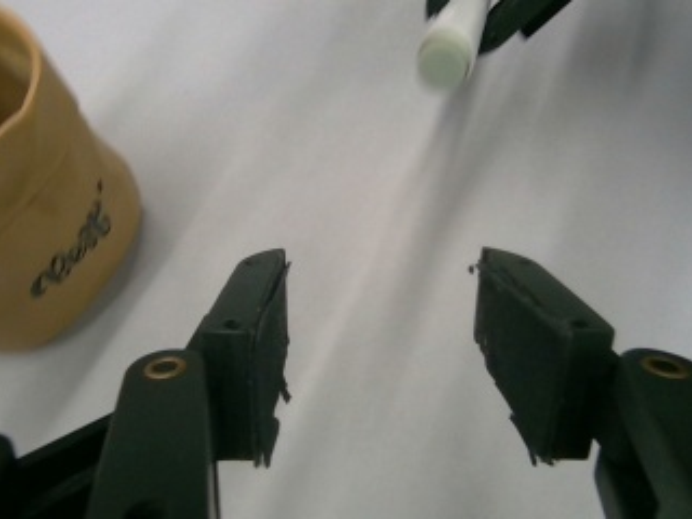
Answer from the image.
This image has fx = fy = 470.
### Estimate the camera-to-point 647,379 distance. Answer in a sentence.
The distance between the lens and point 647,379 is 0.065m.

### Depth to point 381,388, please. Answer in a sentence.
Relative to the camera, point 381,388 sits at a depth of 0.167m.

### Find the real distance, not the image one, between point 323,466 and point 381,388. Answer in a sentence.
A string stretched from point 323,466 to point 381,388 would measure 0.033m.

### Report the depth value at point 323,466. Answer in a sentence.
In camera coordinates, point 323,466 has a depth of 0.156m.

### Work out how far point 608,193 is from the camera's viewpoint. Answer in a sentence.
Point 608,193 lies at roughly 0.204m from the camera.

